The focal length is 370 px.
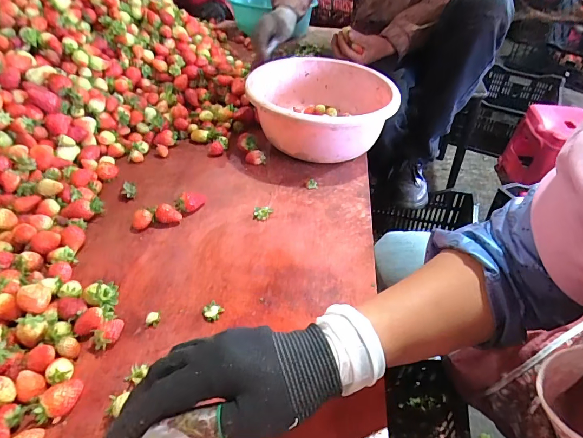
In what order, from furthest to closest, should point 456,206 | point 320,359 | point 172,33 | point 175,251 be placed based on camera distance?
point 456,206, point 172,33, point 175,251, point 320,359

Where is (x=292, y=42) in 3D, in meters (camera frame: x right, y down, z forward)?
(0.007, -0.531, 1.115)

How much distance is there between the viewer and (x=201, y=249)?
0.483m

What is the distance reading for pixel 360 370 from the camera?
0.851ft

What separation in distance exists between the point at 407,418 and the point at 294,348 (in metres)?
0.480

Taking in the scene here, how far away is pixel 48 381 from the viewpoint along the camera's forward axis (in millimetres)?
339

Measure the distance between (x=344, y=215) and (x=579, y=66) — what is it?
2.303 meters

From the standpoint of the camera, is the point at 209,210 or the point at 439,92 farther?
the point at 439,92

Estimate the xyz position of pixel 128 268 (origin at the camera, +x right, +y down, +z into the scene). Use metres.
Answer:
(-0.191, 0.058, 0.460)

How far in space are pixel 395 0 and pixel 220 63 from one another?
47.0 centimetres

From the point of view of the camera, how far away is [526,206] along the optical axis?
0.948 feet

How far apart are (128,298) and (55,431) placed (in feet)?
0.443

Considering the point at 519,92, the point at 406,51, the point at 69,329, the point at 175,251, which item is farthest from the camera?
the point at 519,92

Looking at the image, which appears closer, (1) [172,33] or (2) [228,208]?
(2) [228,208]

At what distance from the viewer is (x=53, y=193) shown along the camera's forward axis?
1.672 feet

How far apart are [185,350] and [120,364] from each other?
0.142 meters

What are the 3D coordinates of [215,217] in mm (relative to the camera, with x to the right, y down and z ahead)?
(-106, -3, 537)

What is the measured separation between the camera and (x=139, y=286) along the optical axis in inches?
17.30

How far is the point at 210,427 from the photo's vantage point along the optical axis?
229 millimetres

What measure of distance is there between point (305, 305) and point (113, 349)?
0.642 feet

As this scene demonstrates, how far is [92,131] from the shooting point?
0.628 meters

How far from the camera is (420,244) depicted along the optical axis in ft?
1.460

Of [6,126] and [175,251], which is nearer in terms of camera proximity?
[175,251]
